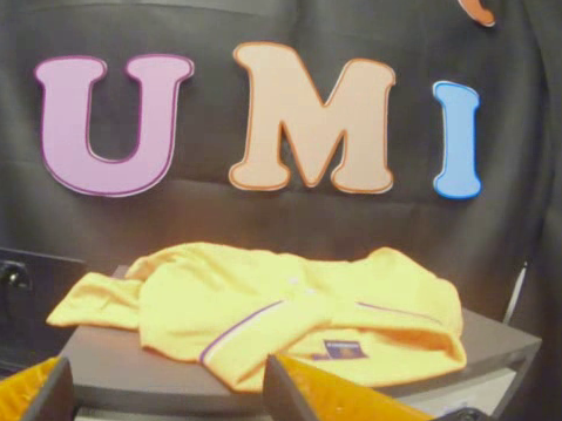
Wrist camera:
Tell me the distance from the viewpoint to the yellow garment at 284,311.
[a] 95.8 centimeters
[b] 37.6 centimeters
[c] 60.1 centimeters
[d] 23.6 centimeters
d
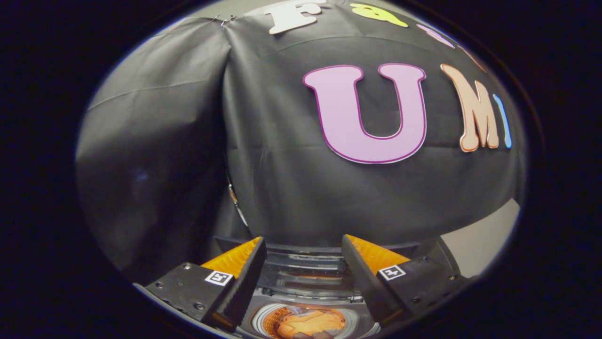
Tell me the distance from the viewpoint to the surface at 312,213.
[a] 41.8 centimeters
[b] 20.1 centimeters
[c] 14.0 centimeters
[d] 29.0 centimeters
a
